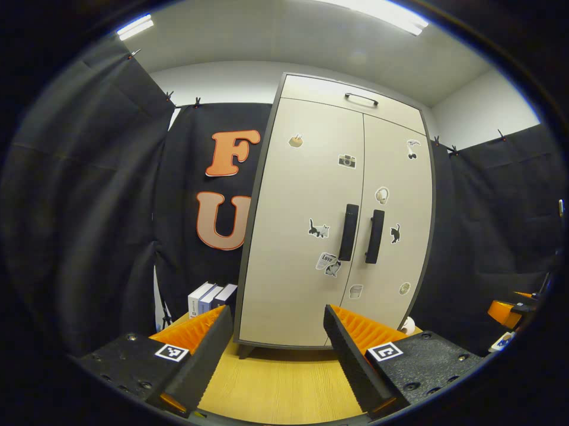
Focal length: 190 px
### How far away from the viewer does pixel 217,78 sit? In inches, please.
approximately 41.0 inches

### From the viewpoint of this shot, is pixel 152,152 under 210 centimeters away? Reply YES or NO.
YES

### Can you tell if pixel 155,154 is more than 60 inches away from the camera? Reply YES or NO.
NO

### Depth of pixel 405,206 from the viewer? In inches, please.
approximately 17.9 inches

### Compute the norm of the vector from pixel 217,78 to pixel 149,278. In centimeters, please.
approximately 164.5 centimeters

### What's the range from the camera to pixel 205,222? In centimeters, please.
approximately 95.5 centimeters

